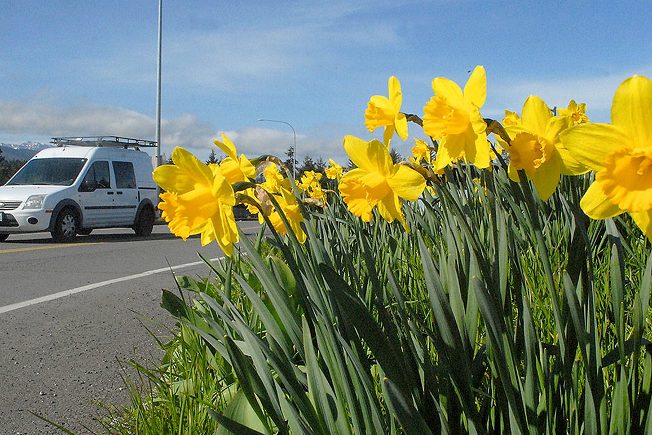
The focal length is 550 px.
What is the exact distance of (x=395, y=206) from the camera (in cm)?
128

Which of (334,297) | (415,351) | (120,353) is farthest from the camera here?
(120,353)

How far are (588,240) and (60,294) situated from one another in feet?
15.8

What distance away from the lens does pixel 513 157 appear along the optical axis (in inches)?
38.1

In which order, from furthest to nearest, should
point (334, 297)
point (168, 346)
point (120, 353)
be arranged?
point (120, 353)
point (168, 346)
point (334, 297)

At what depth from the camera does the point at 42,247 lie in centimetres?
871

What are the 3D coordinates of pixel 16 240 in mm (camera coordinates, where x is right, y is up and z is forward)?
(-5641, -421, 10218)

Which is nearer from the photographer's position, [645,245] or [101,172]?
[645,245]

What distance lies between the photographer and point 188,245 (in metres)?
10.0

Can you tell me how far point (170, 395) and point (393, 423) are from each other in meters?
0.99

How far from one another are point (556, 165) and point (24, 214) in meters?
10.1

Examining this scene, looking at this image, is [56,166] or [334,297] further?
[56,166]

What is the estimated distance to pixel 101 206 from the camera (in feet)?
35.7

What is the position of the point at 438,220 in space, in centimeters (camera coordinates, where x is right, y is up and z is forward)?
(50, -2, 243)

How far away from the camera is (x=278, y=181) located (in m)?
1.85

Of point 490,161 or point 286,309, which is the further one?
point 490,161

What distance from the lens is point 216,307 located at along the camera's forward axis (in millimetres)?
1219

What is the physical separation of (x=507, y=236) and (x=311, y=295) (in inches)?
16.8

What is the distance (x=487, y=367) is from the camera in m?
1.20

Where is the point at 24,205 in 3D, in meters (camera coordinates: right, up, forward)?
(-5.16, 0.21, 9.58)

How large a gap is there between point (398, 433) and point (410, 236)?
168 cm

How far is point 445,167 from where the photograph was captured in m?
1.41

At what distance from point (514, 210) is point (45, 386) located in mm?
2281
